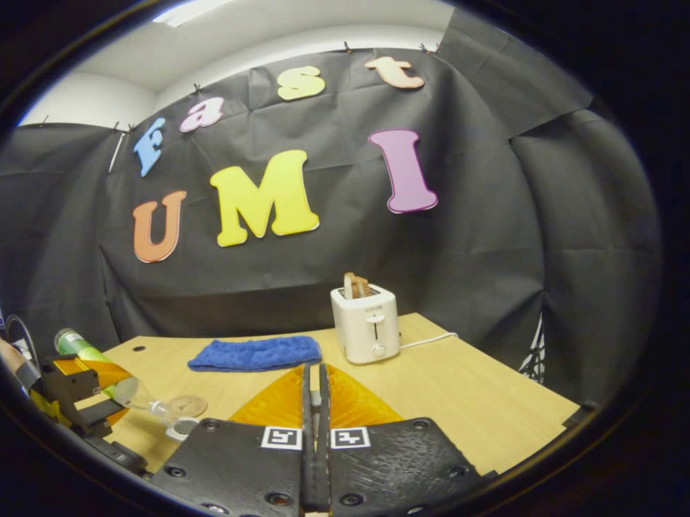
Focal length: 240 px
Question: Which sits in front relative to the camera, the folded blue cloth @ column 256, row 353 or the white toaster @ column 366, row 323?
Answer: white toaster

Question: distance camera point column 255, row 176
Answer in cm. Just the number.
Answer: 77.3

Question: How far off is point column 159, row 212 from whoever took this picture, in cm? Just the number.
Answer: 79.6

